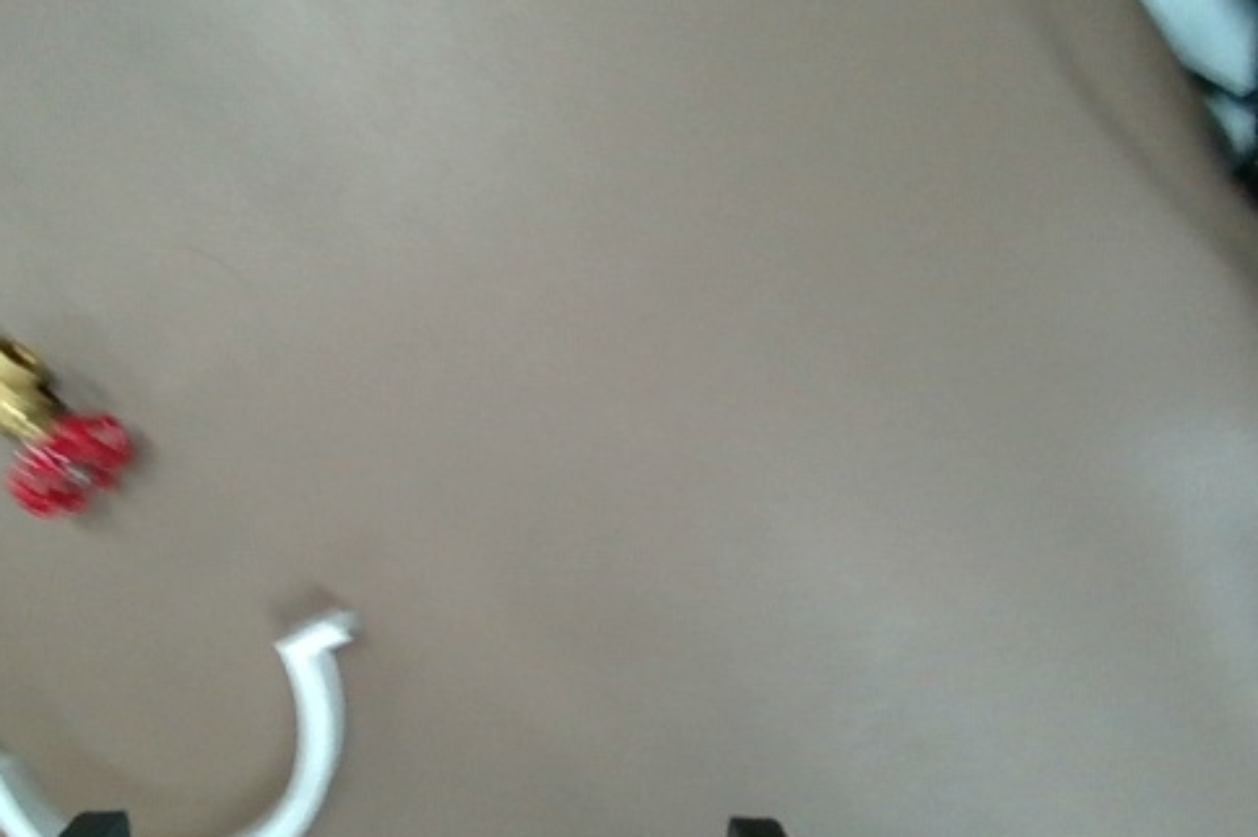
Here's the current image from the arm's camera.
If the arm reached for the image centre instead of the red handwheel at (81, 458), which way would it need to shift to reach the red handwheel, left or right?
Left
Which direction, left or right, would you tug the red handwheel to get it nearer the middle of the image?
Right
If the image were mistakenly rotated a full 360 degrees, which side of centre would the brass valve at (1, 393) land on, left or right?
Left
